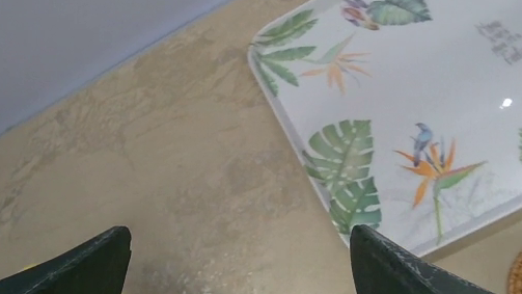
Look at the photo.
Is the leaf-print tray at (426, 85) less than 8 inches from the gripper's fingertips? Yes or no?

no

